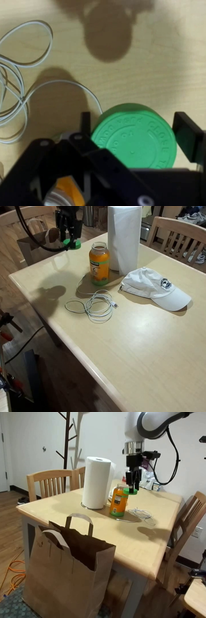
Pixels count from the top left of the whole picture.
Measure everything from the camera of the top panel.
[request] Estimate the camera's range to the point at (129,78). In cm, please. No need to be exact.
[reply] roughly 35 centimetres
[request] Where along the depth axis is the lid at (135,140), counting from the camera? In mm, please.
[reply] roughly 152 millimetres
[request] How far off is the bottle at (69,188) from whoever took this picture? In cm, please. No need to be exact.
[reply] roughly 21 centimetres
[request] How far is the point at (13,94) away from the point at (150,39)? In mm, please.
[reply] roughly 241 millimetres
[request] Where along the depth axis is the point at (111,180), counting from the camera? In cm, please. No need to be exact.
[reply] roughly 8 centimetres
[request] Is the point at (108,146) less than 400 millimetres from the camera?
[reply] yes
